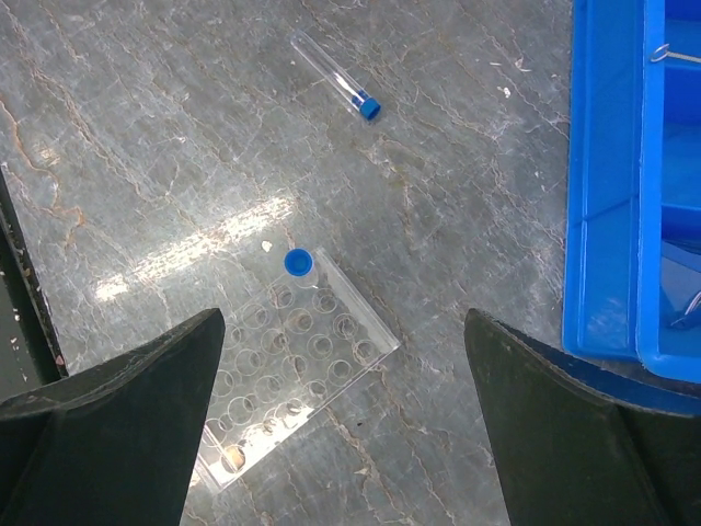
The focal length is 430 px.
distance camera to pixel (179, 160) (millimeters) ... 298
pixel (76, 220) compared to pixel (483, 358), nearer ... pixel (483, 358)
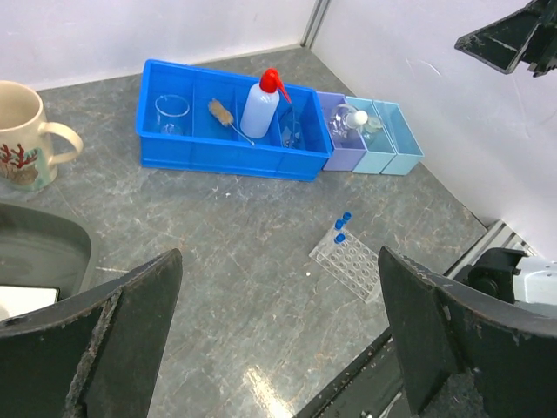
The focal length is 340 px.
distance camera to pixel (20, 158) (millimeters) ... 454
pixel (315, 401) compared to pixel (310, 81), nearer ... pixel (315, 401)
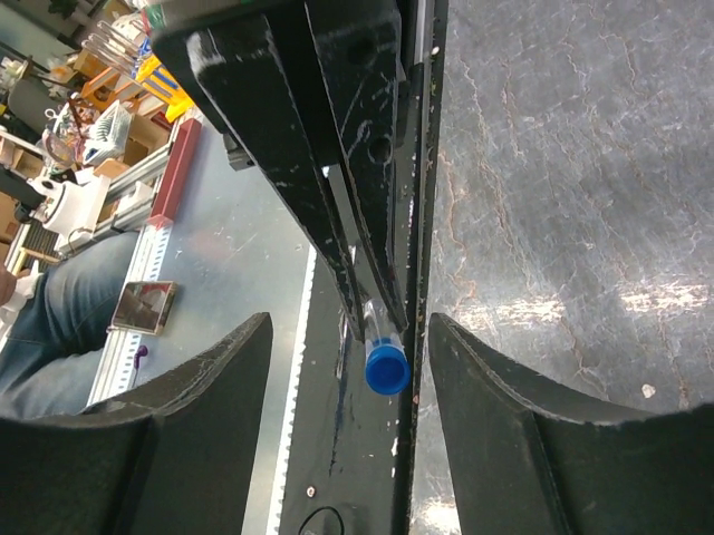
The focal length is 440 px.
distance camera to pixel (270, 87) (millimeters) ... 111
pixel (490, 508) compared to pixel (520, 326), nearer ... pixel (490, 508)
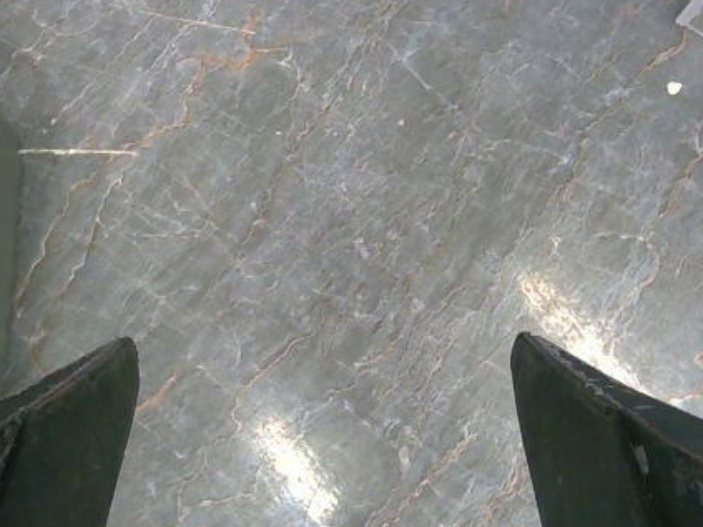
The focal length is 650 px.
distance camera to pixel (516, 243) (millimeters) ... 321
